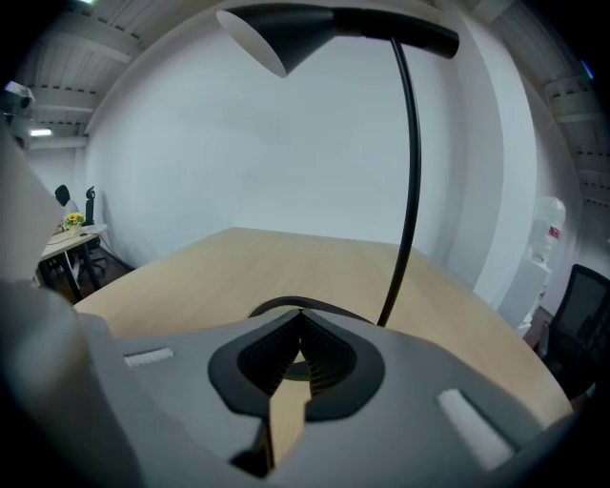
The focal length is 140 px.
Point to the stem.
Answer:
(411, 172)

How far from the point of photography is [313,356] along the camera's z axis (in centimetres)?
8.6
